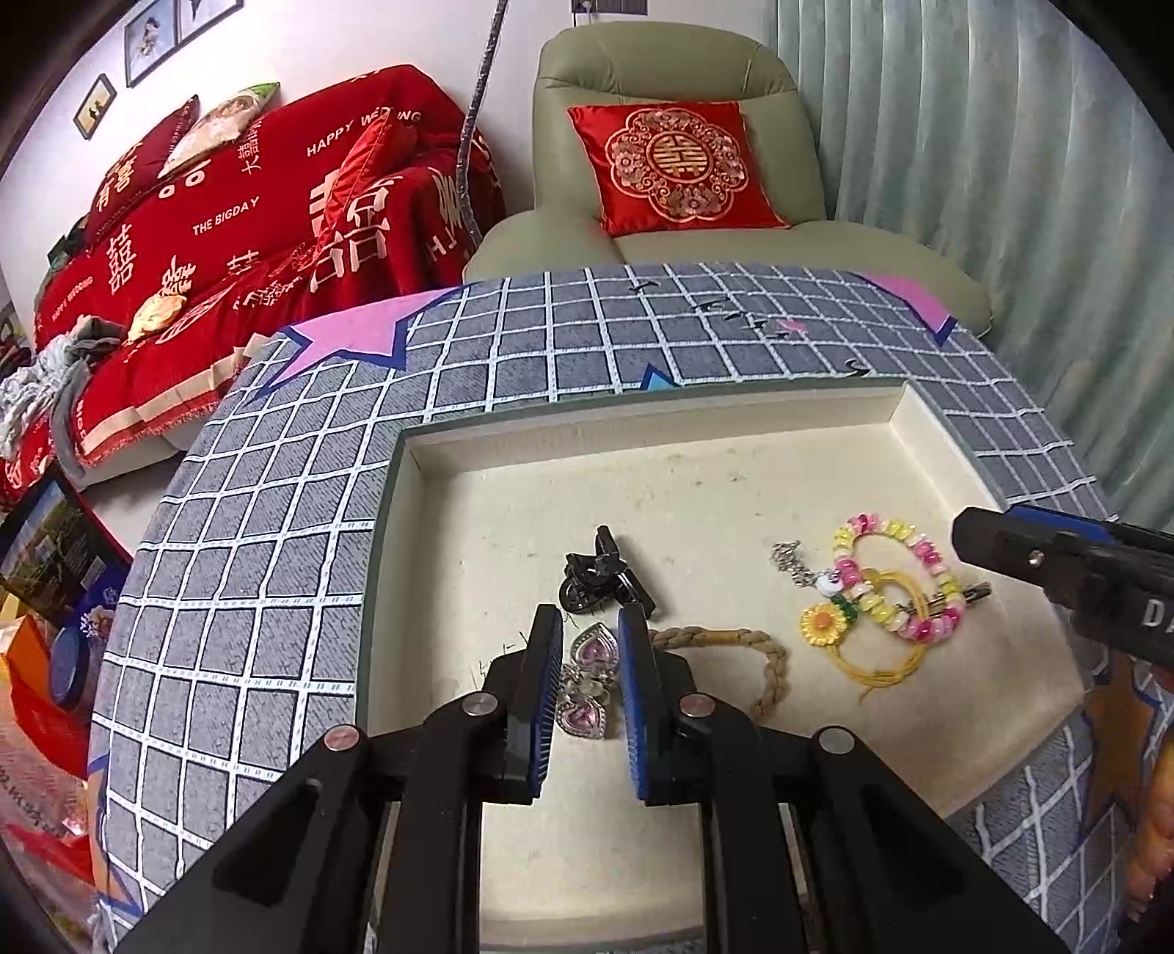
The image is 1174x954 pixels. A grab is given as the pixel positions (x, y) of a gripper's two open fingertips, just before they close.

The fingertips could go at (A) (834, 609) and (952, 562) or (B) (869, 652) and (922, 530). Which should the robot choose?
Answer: B

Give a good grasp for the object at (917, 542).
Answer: [[806, 559], [958, 646]]

